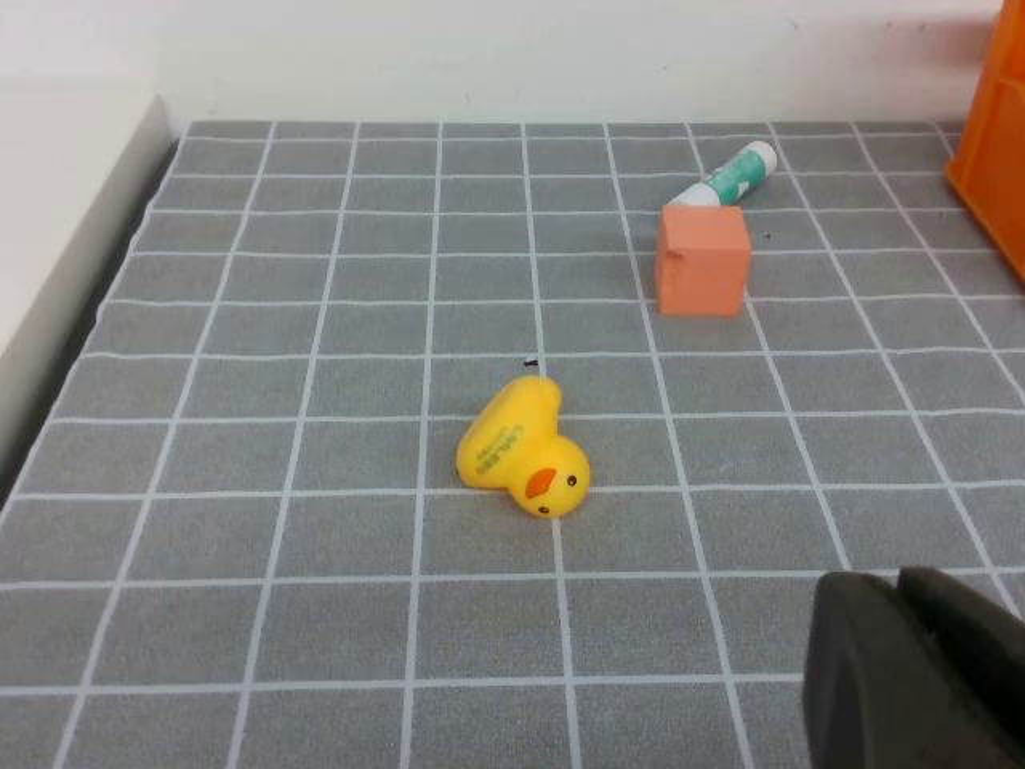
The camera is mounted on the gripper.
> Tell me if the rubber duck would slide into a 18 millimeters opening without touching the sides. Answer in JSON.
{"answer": false}
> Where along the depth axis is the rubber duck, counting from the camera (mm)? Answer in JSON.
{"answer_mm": 310}
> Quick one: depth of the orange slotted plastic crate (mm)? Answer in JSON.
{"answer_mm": 462}
